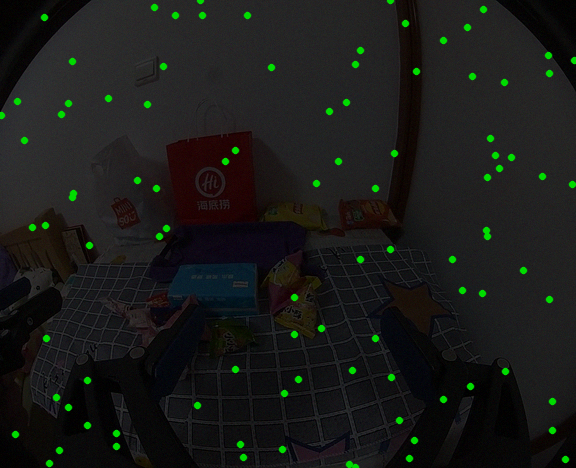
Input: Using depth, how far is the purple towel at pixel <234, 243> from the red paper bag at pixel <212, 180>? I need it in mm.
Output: Roughly 174 mm.
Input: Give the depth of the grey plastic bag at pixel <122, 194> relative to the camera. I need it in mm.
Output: Roughly 458 mm.
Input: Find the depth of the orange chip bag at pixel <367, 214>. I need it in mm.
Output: Roughly 648 mm.
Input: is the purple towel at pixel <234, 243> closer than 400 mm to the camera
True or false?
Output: False.
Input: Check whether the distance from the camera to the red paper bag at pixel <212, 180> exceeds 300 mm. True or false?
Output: True.
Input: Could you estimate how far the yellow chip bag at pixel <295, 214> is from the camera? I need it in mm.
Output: Roughly 626 mm.
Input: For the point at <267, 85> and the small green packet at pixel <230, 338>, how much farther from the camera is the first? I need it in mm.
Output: Roughly 208 mm.
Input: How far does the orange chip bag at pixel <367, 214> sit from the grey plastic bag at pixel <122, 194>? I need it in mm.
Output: Roughly 713 mm.
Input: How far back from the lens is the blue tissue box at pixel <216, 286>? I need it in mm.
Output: Roughly 346 mm.
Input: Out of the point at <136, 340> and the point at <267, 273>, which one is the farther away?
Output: The point at <267, 273>.
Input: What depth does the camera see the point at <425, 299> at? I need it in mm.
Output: Roughly 385 mm.
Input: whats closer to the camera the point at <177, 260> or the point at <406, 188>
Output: The point at <177, 260>.
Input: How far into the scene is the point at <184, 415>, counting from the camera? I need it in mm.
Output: Roughly 203 mm.
